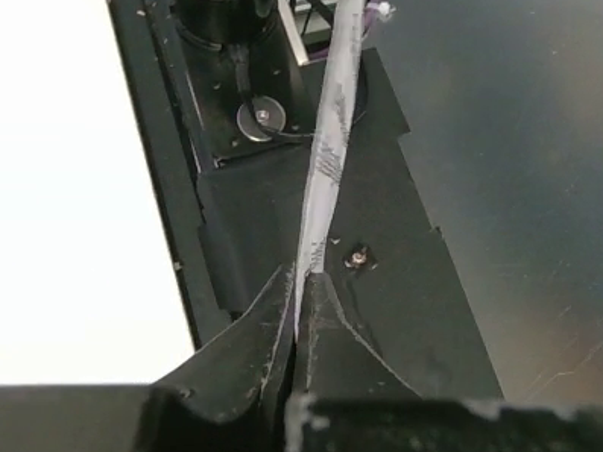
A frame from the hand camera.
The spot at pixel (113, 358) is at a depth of 34.2 cm.
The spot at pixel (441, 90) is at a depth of 39.7 cm.
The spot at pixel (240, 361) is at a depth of 8.8 cm.
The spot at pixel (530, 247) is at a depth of 37.7 cm.
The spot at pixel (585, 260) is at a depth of 37.9 cm.
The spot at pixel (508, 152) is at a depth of 39.1 cm.
